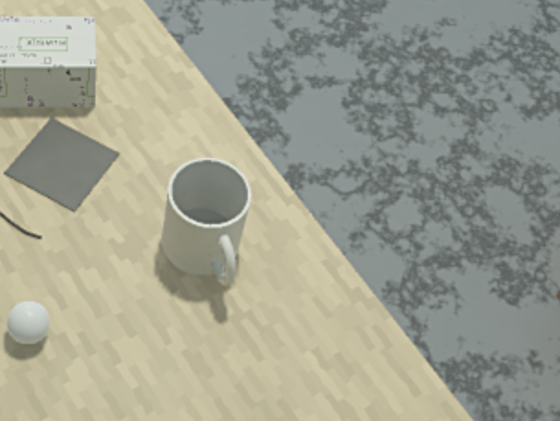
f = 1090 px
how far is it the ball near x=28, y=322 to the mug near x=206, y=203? A string stretched from the ball near x=28, y=322 to the mug near x=206, y=203 would measure 9.1 in.
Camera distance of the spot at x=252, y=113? The depth at the spot at x=252, y=113 is 95.3 in.
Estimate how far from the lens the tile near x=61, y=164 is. From where the picture was taken, the tile near x=61, y=164 is about 44.9 in away.
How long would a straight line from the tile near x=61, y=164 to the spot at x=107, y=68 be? The vector from the tile near x=61, y=164 to the spot at x=107, y=68 has a length of 5.7 in.
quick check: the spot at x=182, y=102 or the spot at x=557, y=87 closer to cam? Out of the spot at x=182, y=102 and the spot at x=557, y=87, closest to the camera is the spot at x=182, y=102.
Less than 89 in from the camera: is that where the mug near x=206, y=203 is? yep
